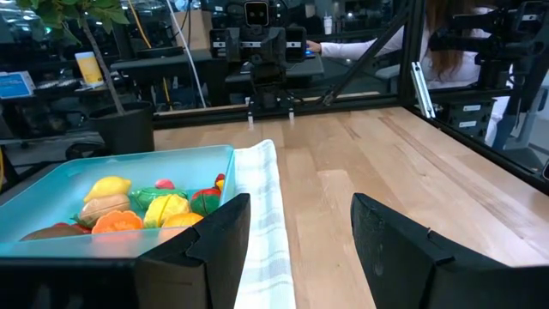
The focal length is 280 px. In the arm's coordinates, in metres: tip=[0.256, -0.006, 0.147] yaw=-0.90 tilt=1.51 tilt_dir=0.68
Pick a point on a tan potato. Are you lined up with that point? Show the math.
Tan potato: at (99, 206)
Going straight down, the gripper lands: below the picture
Gap right in the picture: about -0.253 m
Gap up in the picture: about 0.210 m
Picture right, in the arm's axes = (cos(yaw), sin(yaw)) = (cos(-0.90), sin(-0.90)) = (0.622, -0.783)
Picture up, in the arm's axes = (-sin(yaw), cos(yaw)) = (0.783, 0.622)
Move = gap right * picture right + gap up * picture up = -0.253 * (0.622, -0.783) + 0.210 * (0.783, 0.622) = (0.007, 0.329) m
New position = tip + move = (0.256, -0.006) + (0.007, 0.329) = (0.263, 0.323) m
Distance to move = sqrt(0.007^2 + 0.329^2) = 0.329 m
Lined up (within 0.02 m)? 0.329 >= 0.02, so no
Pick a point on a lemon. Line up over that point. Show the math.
Lemon: at (111, 184)
Going straight down, the gripper lands: below the picture
Gap right in the picture: about -0.249 m
Gap up in the picture: about 0.240 m
Picture right, in the arm's axes = (cos(yaw), sin(yaw)) = (cos(-0.90), sin(-0.90)) = (0.622, -0.783)
Picture up, in the arm's axes = (-sin(yaw), cos(yaw)) = (0.783, 0.622)
Move = gap right * picture right + gap up * picture up = -0.249 * (0.622, -0.783) + 0.240 * (0.783, 0.622) = (0.033, 0.344) m
New position = tip + move = (0.256, -0.006) + (0.033, 0.344) = (0.289, 0.338) m
Distance to move = sqrt(0.033^2 + 0.344^2) = 0.346 m
Lined up before moving (within 0.02 m)? 0.346 >= 0.02, so no
